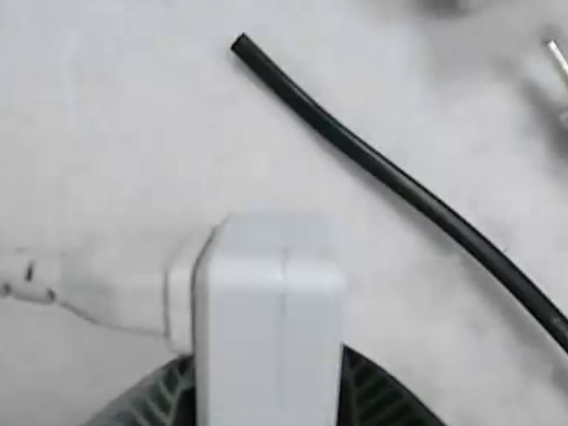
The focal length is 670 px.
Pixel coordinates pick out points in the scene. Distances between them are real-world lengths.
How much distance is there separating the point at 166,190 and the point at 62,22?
42mm

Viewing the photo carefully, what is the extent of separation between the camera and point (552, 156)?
132 mm

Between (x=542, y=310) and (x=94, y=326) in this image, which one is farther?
(x=94, y=326)

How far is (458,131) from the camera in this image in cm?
13.4

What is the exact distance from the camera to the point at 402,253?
0.14 metres

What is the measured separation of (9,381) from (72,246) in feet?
0.12

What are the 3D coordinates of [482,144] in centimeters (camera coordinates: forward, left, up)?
(13.3, -3.9, 1.3)

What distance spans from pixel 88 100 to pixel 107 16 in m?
0.02

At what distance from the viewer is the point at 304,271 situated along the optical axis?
3.83 inches

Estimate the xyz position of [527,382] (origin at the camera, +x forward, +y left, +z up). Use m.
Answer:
(0.137, -0.049, -0.034)

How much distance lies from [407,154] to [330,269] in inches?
1.79

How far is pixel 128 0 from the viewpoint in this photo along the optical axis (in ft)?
0.46

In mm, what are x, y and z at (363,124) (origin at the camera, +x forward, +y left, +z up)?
(135, -16, 18)

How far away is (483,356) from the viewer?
13.7 cm

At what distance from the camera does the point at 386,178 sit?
132mm

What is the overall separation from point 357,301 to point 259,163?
35mm

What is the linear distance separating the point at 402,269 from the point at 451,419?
0.03 metres

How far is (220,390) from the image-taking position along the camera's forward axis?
101 millimetres

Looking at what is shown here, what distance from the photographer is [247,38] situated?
136 mm
